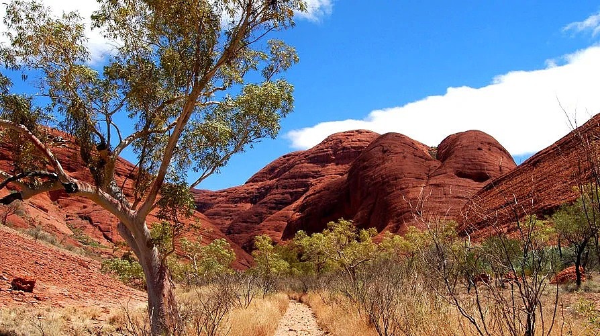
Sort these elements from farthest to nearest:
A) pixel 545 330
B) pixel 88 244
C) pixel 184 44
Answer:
pixel 88 244 > pixel 184 44 > pixel 545 330

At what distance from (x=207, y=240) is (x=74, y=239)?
2173 cm

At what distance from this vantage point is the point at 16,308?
8852mm

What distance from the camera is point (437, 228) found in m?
3.52

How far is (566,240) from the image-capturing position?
72.2 feet

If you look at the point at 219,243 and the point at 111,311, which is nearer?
the point at 111,311

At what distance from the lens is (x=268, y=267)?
31.9 m

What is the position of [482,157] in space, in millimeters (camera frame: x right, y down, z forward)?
(24944, -1424, 54000)

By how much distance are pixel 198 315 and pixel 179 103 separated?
5.39 metres

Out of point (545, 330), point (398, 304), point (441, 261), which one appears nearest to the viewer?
point (441, 261)

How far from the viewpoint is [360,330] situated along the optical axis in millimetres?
8734

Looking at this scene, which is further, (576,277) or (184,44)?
(576,277)

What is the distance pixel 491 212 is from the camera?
3.64 metres

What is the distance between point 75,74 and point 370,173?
5334cm

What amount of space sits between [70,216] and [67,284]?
3460 centimetres

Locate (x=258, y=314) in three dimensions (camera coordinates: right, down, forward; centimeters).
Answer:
(-117, 415, 1121)

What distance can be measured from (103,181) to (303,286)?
86.6 ft

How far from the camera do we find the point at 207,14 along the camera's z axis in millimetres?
8891

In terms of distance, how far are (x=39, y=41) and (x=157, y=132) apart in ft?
10.4

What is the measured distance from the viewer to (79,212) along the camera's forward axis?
44.0 metres

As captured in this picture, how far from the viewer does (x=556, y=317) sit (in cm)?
779

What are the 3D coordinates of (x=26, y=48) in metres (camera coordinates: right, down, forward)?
(-6.17, -2.70, 8.91)
